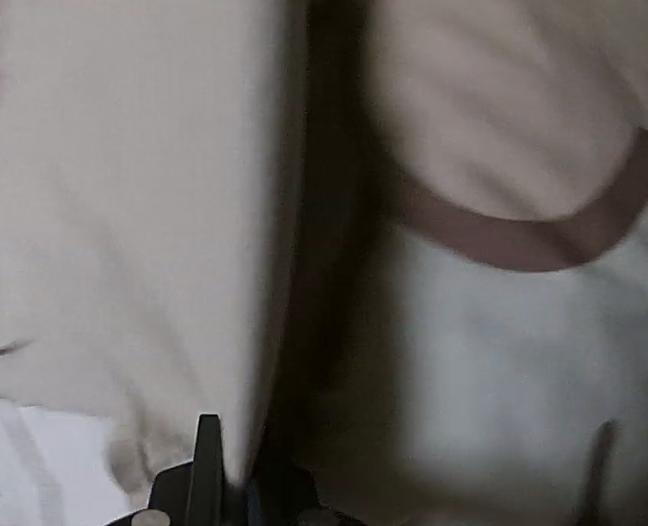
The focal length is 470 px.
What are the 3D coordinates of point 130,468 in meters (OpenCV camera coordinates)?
(-0.079, 0.087, 0.172)

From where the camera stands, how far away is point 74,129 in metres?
0.193

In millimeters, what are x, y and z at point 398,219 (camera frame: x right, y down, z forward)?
(18, -11, 112)

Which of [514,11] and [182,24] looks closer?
[514,11]

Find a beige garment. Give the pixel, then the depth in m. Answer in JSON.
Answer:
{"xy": [141, 106], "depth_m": 0.164}

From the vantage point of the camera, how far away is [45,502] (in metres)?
0.235

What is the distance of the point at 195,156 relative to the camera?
0.147 m

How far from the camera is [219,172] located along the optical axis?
0.141 meters

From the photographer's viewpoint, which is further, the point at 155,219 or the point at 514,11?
the point at 155,219

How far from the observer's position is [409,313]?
10.9 cm

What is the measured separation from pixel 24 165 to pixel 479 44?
0.797ft

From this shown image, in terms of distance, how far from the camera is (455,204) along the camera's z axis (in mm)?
104

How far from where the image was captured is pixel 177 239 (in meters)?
0.151

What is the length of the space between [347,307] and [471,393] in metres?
0.038

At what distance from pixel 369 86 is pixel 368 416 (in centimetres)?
8.4

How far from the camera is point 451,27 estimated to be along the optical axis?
0.344 feet

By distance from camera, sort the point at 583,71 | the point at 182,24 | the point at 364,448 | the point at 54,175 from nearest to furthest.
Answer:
the point at 583,71
the point at 364,448
the point at 182,24
the point at 54,175

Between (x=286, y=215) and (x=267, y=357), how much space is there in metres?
0.034
